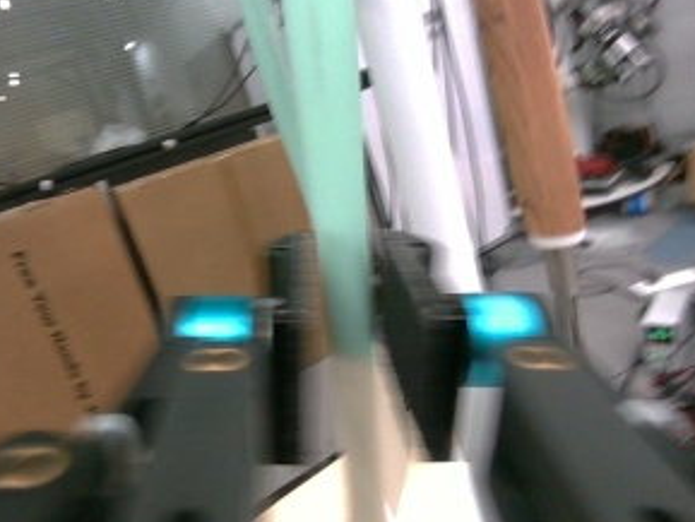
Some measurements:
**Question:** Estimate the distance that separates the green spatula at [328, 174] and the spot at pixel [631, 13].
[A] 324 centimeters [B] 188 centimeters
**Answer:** [A]

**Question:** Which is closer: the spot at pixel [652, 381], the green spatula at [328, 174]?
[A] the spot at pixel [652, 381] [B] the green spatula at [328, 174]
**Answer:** [B]

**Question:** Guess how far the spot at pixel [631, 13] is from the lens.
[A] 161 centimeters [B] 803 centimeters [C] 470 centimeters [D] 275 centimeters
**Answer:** [D]

